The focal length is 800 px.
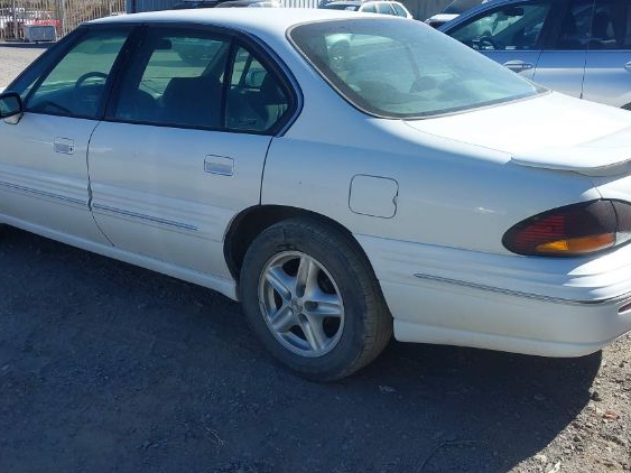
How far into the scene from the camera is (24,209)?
4742 millimetres

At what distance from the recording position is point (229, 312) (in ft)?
14.3

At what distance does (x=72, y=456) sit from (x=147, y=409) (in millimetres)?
410

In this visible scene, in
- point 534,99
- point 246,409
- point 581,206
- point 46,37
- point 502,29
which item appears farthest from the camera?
point 46,37

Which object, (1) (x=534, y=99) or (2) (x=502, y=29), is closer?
(1) (x=534, y=99)

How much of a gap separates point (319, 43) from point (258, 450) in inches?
73.5

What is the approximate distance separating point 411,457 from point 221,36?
218cm

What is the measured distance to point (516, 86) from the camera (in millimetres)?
4100

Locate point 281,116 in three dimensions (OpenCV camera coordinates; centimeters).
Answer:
(-15, -54, 353)

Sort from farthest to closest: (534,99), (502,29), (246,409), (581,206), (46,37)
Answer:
(46,37) > (502,29) > (534,99) > (246,409) > (581,206)

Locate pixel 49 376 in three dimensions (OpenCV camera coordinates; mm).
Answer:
(-1225, 643, 3648)

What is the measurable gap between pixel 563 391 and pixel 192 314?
6.42 ft

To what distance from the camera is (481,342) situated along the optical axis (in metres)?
3.11

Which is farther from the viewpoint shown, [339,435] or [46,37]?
[46,37]

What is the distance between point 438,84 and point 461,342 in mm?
1307

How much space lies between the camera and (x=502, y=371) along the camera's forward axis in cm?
370

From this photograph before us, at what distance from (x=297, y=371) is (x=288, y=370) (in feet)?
0.24

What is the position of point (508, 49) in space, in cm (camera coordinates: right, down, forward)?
(169, -164, 701)

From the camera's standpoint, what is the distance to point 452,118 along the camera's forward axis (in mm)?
3436

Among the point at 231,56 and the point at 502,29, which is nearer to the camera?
the point at 231,56

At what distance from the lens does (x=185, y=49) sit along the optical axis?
160 inches

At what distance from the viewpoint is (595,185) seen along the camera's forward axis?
2922 millimetres

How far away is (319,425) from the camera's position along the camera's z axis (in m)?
3.26
